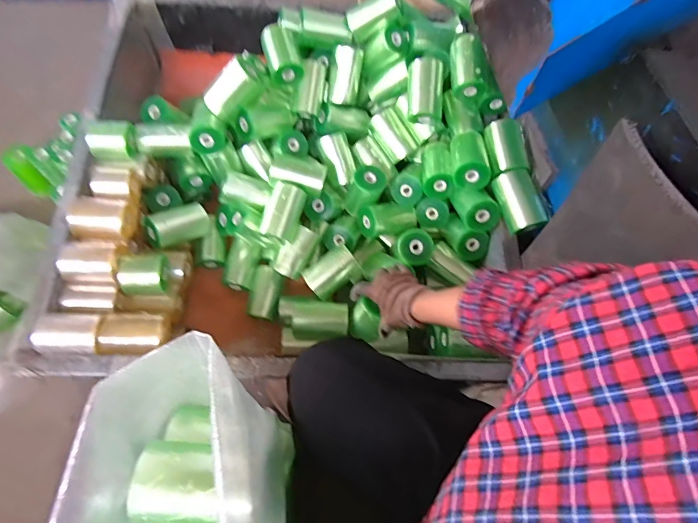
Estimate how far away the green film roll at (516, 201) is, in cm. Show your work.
Endpoints: (507, 171), (531, 229)
Real size ~ 11.5 cm
Size in the image = sqrt((531 - 507)**2 + (229 - 171)**2) = 63 px
Focal length ~ 410 px
Distance from the camera = focal length * real size / size in the image = 410 * 11.5 / 63 = 74.8 cm
